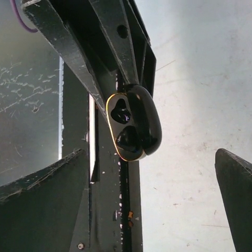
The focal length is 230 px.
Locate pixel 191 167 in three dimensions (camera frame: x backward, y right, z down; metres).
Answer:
(-0.331, 0.099, 0.063)

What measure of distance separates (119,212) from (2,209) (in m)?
0.323

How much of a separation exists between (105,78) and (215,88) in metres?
0.196

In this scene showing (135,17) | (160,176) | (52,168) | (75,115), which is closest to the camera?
(52,168)

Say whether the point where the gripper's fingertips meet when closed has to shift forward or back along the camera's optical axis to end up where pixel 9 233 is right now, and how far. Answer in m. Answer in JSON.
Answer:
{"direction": "back", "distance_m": 0.075}

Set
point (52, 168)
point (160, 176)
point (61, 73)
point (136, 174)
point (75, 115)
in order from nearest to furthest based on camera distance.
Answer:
point (52, 168) < point (160, 176) < point (136, 174) < point (75, 115) < point (61, 73)

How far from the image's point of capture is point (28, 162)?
473 mm

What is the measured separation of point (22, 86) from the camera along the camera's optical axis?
511 mm

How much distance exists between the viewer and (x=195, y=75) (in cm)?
34.7

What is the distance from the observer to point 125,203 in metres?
0.374

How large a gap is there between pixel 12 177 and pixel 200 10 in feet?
1.558

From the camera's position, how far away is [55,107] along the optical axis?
0.460 m

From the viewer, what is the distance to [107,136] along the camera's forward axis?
1.315 feet

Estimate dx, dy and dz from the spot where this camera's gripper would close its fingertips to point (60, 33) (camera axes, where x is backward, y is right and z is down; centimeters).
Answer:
(-1.9, -6.3, -8.5)

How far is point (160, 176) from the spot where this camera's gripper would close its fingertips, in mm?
215

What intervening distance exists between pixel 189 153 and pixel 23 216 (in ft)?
0.941

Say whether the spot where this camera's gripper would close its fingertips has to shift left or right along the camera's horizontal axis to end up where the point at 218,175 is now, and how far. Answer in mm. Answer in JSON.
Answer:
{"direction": "right", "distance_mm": 42}

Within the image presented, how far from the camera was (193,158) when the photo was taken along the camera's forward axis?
332mm

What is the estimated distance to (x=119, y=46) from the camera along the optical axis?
0.551 ft

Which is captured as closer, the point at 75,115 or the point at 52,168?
the point at 52,168

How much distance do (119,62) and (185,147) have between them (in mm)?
209

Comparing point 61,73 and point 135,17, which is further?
point 61,73

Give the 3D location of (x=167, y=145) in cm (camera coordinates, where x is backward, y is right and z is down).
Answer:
(-35.3, 6.6, 3.1)

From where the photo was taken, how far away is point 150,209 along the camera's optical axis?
35.1 centimetres

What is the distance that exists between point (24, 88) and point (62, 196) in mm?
451

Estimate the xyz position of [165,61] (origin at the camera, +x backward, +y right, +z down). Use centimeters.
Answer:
(-37.3, 6.6, -10.8)
